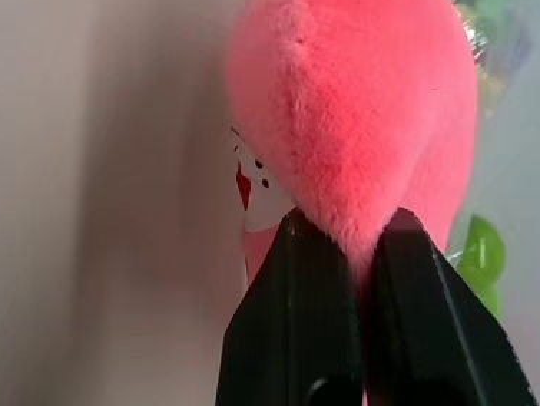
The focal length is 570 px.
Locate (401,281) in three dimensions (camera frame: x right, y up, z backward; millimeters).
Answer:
(16, -9, -68)

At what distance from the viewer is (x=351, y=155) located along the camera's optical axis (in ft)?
0.238

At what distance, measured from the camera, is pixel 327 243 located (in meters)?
0.073

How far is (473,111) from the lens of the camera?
104mm

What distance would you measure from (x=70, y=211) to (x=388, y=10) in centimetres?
6.9

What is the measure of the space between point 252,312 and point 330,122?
26mm

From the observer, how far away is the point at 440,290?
0.067 m

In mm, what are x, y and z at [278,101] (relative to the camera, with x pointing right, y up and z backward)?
(1, 14, -76)

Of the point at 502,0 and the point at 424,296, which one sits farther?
the point at 502,0

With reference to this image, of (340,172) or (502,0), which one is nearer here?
(340,172)

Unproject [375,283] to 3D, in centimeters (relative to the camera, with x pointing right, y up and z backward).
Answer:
(1.3, -1.0, -7.1)

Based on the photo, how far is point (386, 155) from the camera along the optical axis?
0.075m

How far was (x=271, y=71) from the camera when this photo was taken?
0.077m

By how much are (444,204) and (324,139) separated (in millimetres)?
39

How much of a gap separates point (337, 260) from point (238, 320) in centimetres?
1.4

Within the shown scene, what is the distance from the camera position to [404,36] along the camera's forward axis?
0.282 ft

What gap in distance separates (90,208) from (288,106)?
0.183ft

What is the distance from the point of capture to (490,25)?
0.337 meters

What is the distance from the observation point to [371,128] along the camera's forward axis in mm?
75
